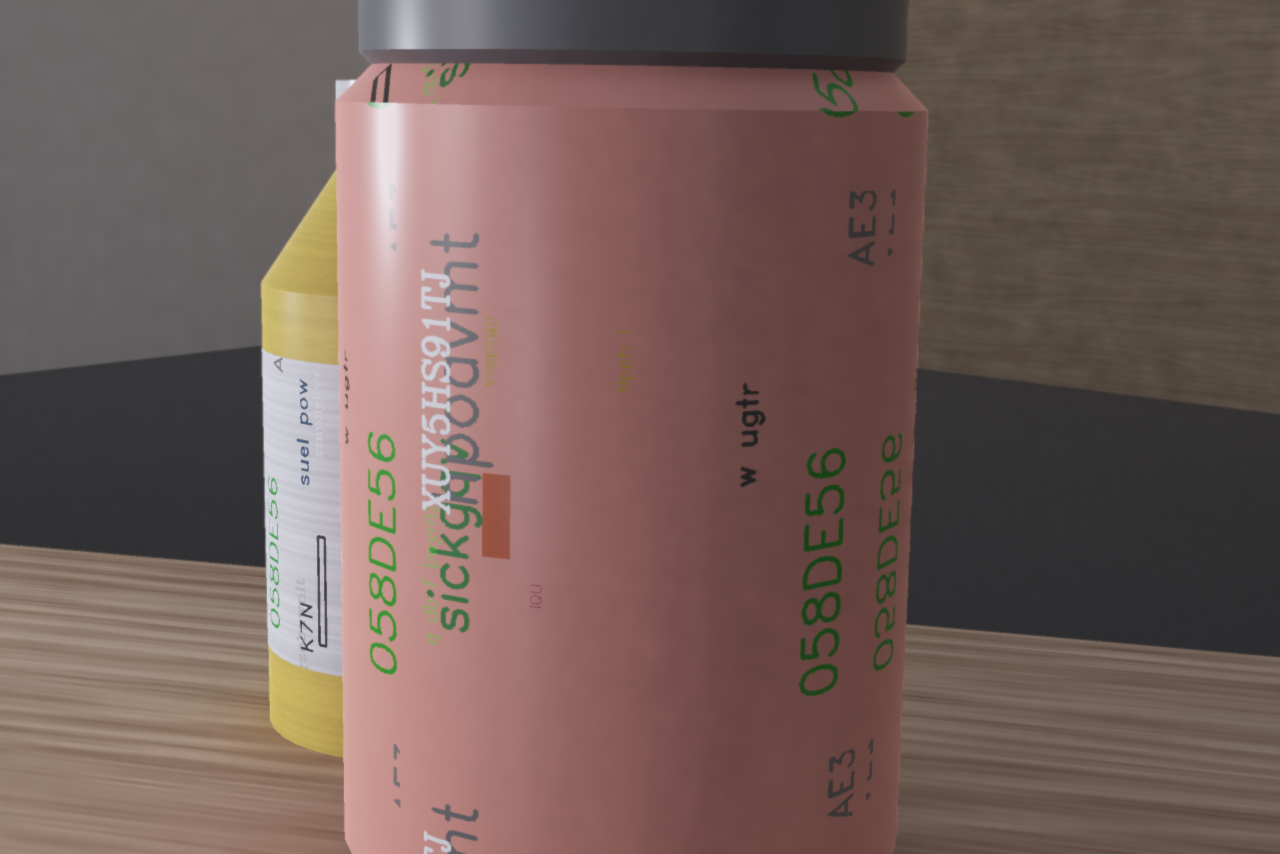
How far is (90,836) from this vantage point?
0.29 m

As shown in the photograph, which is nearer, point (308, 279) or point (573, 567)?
point (573, 567)

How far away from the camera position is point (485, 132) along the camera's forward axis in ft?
0.76

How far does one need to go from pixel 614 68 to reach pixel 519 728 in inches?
3.40

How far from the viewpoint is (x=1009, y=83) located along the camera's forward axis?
3324 millimetres

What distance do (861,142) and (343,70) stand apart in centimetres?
363.2

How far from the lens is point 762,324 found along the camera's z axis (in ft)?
0.77

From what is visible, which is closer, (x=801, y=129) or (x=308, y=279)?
(x=801, y=129)

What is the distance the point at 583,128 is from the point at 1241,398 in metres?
3.06

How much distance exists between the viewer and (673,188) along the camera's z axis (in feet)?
0.75

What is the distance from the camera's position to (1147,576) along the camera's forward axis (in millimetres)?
2010

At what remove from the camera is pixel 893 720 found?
0.885ft

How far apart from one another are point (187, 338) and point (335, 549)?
10.930 feet

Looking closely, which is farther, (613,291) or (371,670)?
(371,670)

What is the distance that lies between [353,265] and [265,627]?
17.3 centimetres

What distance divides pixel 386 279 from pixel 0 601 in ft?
0.72

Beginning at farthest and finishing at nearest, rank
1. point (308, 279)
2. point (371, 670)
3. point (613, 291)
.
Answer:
point (308, 279) → point (371, 670) → point (613, 291)

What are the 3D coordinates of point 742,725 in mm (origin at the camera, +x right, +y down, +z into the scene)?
(14, 40, 245)

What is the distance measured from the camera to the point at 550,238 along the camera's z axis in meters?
0.23

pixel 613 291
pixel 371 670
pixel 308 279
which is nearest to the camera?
pixel 613 291

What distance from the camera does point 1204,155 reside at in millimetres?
3104

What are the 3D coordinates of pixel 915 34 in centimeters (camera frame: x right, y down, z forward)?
(51.2, -72.9, 343.9)

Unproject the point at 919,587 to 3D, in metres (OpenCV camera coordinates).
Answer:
(0.294, 0.169, 1.949)
